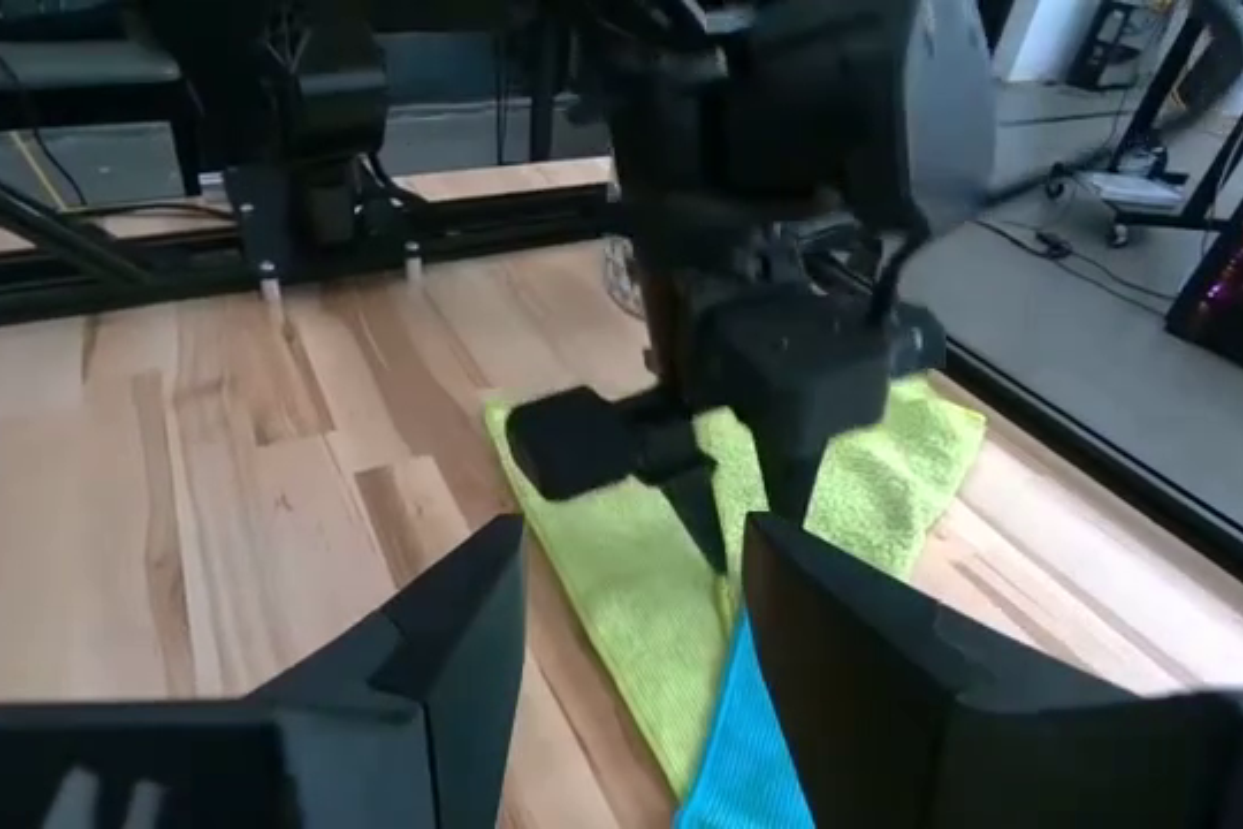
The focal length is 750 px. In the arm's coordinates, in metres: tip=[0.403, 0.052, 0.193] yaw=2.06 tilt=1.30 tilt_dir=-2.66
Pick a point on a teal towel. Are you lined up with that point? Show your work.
Teal towel: pixel (746, 795)
Where the gripper would land if it went straight down: below the image
Gap right in the image ≈ 0.067 m
Gap up in the image ≈ 0.065 m
Image right, in the arm's axes = (cos(yaw), sin(yaw)) = (cos(2.06), sin(2.06)) = (-0.470, 0.883)
Image up, in the arm's axes = (-sin(yaw), cos(yaw)) = (-0.883, -0.470)
Move = gap right × image right + gap up × image up = 0.067 × (-0.470, 0.883) + 0.065 × (-0.883, -0.470) = (-0.089, 0.029) m
Goal = tip + move = (0.403, 0.052) + (-0.089, 0.029) = (0.314, 0.081) m
Distance to move = √((-0.089)² + 0.029²) = 0.094 m
Lined up (within 0.02 m)? 0.094 ≥ 0.02, so no
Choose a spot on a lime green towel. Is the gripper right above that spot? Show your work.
Lime green towel: pixel (634, 572)
Where the gripper would land if it went straight down: below the image
Gap right in the image ≈ 0.030 m
Gap up in the image ≈ 0.176 m
Image right, in the arm's axes = (cos(yaw), sin(yaw)) = (cos(2.06), sin(2.06)) = (-0.470, 0.883)
Image up, in the arm's axes = (-sin(yaw), cos(yaw)) = (-0.883, -0.470)
Move = gap right × image right + gap up × image up = 0.030 × (-0.470, 0.883) + 0.176 × (-0.883, -0.470) = (-0.170, -0.056) m
Goal = tip + move = (0.403, 0.052) + (-0.170, -0.056) = (0.233, -0.004) m
Distance to move = √((-0.170)² + (-0.056)²) = 0.179 m
Lined up (within 0.02 m)? 0.179 ≥ 0.02, so no
